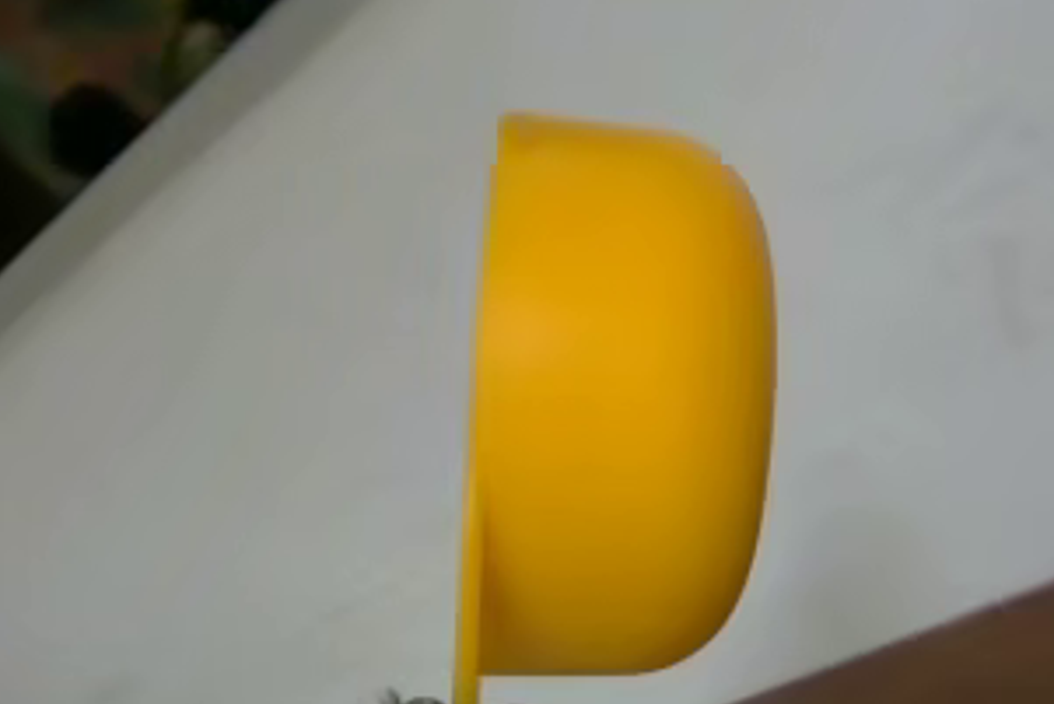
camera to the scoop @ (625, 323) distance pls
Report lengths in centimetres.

9.6 cm

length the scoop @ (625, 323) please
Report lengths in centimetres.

5.1 cm

